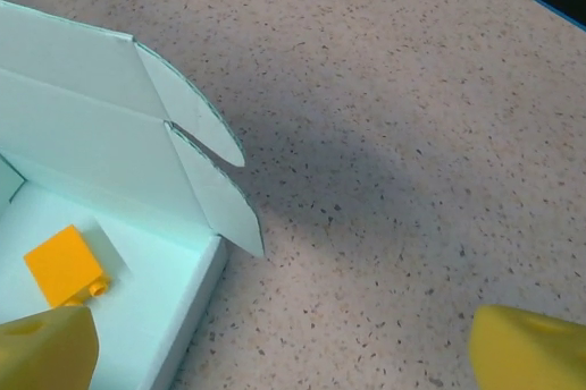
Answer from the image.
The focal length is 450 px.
with the paper box near 88,124 as reference, is the small orange block near 65,269 up or down in the image
Answer:
down
in the photo, which way should the gripper shift sideways to get in line with the small orange block near 65,269?
Answer:
left
Image-frame direction for moving the paper box near 88,124 into line with the gripper: left or right?
Answer:
right
Would a robot that picked up the small orange block near 65,269 and carried it to the paper box near 88,124 need to move it farther from the camera or closer to the camera?
Answer:
closer
